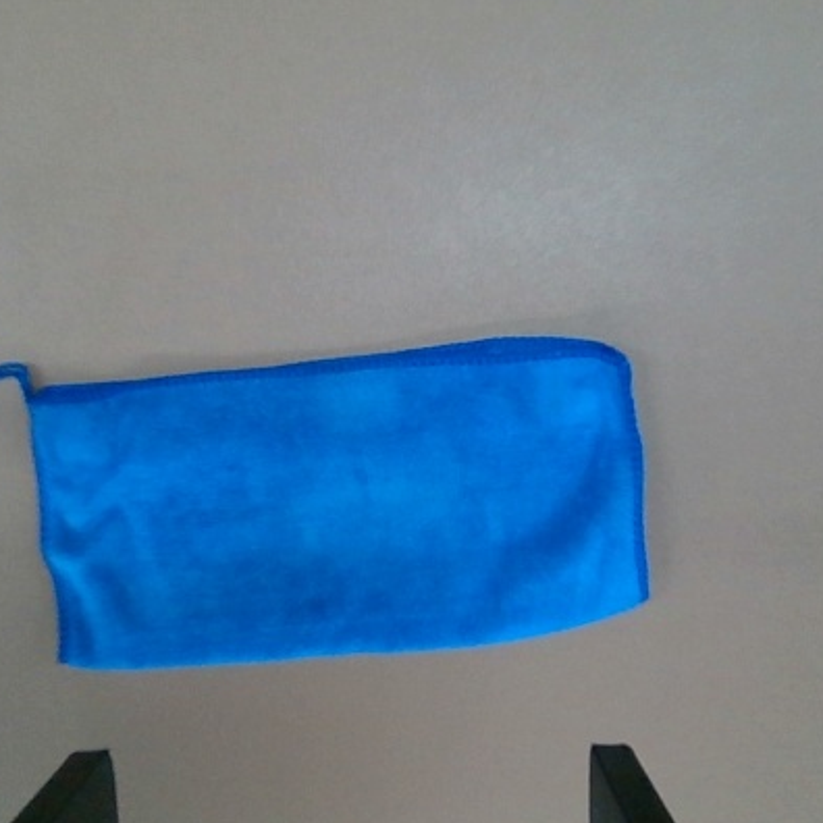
Query: Which way, and how far, should the hand shift sideways to be centered on the cloth located at (431, 497)?
Result: Right 1.0 inches.
Query: Estimate depth: the cloth located at (431, 497).
Result: ~15.0 inches.
